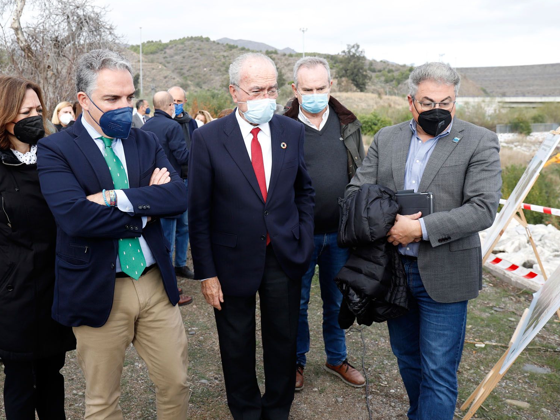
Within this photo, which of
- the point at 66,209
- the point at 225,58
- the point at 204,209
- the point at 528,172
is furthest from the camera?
the point at 225,58

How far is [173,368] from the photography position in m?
2.39

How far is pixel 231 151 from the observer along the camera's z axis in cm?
261

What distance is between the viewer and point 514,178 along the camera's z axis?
9293mm

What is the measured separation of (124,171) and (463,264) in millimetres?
1747

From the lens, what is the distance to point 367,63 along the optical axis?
7448 cm

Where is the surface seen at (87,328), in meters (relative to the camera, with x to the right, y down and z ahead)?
(-0.89, 0.55, 2.20)

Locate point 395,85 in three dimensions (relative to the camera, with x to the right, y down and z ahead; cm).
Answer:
(1394, -1513, 6032)

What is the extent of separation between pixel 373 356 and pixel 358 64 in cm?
4683

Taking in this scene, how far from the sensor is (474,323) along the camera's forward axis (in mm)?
4679

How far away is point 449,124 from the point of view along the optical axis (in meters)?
2.52

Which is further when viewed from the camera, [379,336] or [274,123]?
[379,336]

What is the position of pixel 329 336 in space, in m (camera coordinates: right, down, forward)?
(0.36, 0.92, 3.55)

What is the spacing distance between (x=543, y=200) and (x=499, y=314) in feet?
13.6

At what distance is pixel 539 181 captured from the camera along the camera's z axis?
8.70m

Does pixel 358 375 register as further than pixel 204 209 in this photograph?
Yes

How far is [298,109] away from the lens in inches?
136

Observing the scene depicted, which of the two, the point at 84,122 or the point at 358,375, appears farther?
the point at 358,375

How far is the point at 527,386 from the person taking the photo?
361 cm

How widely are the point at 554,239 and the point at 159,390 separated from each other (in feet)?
20.1

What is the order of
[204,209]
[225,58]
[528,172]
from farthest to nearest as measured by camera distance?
[225,58], [528,172], [204,209]

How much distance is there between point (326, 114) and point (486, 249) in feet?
8.54

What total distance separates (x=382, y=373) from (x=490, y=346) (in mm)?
1134
